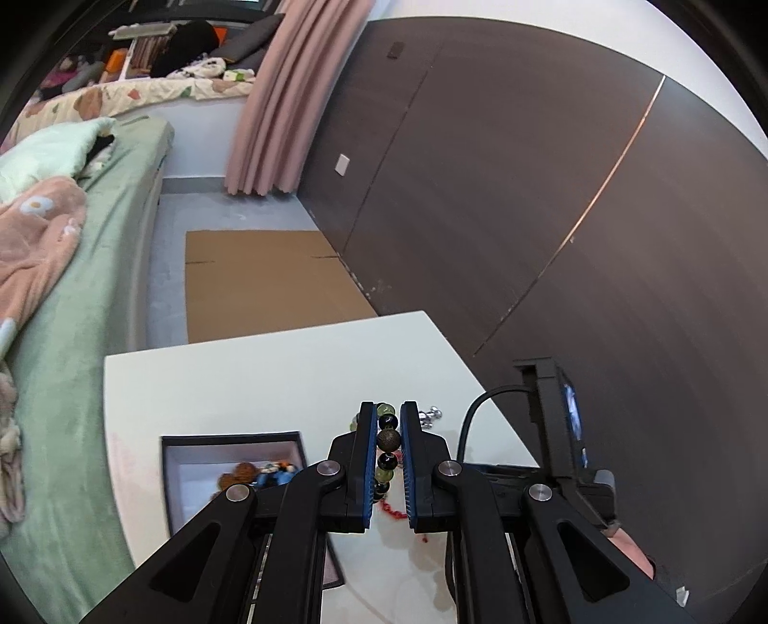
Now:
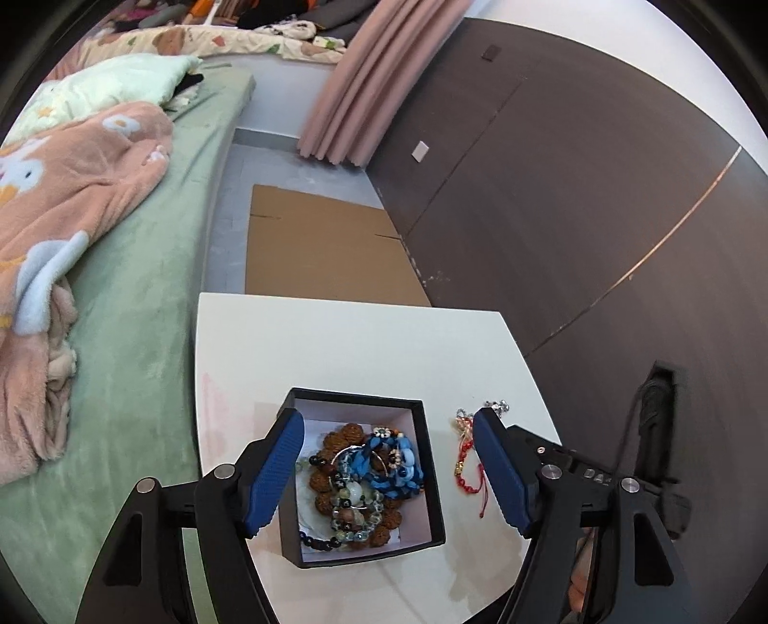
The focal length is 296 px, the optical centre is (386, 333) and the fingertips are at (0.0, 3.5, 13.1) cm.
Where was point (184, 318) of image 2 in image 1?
[97, 383]
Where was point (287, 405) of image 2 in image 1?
[163, 453]
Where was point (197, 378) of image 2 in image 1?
[107, 438]
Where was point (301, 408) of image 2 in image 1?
[177, 455]
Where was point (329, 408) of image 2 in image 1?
[217, 451]
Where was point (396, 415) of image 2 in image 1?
[288, 448]
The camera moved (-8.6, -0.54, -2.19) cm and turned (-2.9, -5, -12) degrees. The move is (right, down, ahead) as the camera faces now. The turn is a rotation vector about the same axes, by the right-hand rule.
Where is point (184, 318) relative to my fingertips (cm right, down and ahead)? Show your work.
In image 1: (97, 383)
Lens distortion: too large to triangulate
Estimated depth: about 23.2 cm
Right of the camera: about -19.1 cm
Down from the camera: about -1.4 cm
Offset = (right, down, depth) - fingertips = (-19.1, -1.4, 23.2) - (0.0, 3.5, 13.1) = (-19.1, -4.9, 10.1) cm
Is that point where the fingertips would close? no
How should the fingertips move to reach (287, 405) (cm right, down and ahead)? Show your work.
In image 1: (163, 453)
Lens distortion: too large to triangulate
Estimated depth: about 18.3 cm
Right of the camera: about -6.5 cm
Down from the camera: about 4.7 cm
Offset = (right, down, depth) - fingertips = (-6.5, 4.7, 18.3) - (0.0, 3.5, 13.1) = (-6.5, 1.2, 5.2) cm
Is that point where the fingertips would close? no
